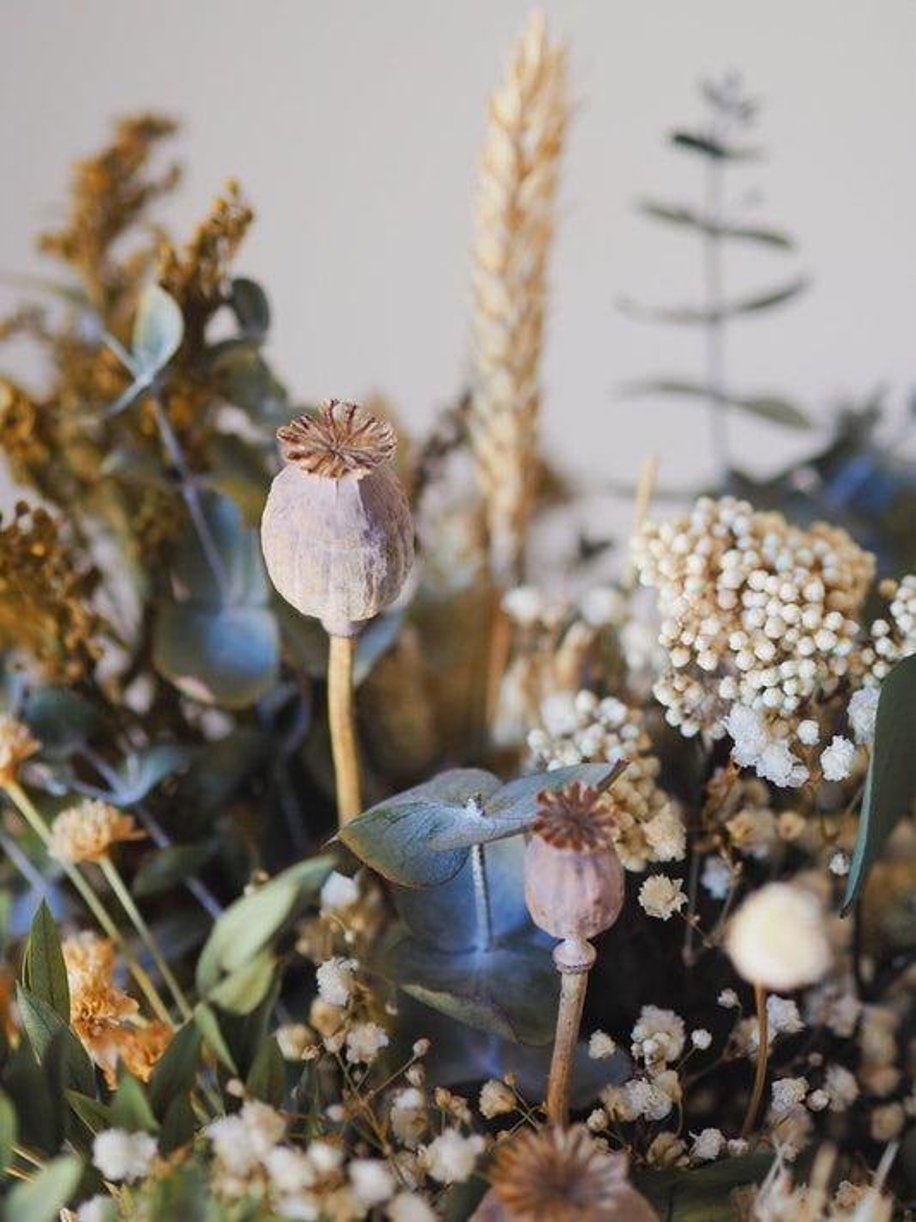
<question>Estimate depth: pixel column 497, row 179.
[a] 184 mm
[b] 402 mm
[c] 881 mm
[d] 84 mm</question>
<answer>b</answer>
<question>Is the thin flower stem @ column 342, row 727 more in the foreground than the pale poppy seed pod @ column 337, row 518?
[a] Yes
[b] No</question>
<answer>b</answer>
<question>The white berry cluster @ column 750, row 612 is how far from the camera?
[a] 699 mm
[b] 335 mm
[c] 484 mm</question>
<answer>b</answer>
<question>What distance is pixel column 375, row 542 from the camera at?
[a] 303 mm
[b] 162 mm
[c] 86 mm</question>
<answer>a</answer>
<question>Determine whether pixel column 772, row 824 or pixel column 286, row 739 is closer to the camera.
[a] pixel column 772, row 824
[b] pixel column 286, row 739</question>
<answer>a</answer>
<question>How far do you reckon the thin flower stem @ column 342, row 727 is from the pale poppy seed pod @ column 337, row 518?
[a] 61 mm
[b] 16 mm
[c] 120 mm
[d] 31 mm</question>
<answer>a</answer>
